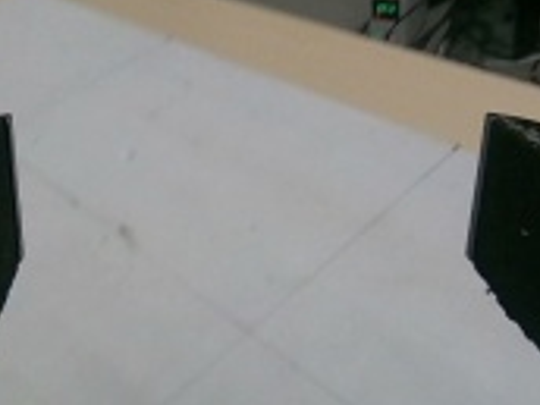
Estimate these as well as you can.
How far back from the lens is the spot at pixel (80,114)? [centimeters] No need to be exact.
approx. 36 centimeters
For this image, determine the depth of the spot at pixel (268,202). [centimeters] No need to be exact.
approx. 29 centimeters
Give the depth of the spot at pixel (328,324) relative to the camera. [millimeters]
approx. 237 millimeters
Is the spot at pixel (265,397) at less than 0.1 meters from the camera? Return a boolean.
false
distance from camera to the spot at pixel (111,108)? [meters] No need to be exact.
approx. 0.36 meters
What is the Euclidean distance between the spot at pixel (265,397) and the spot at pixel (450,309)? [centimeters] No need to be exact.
approx. 7 centimeters
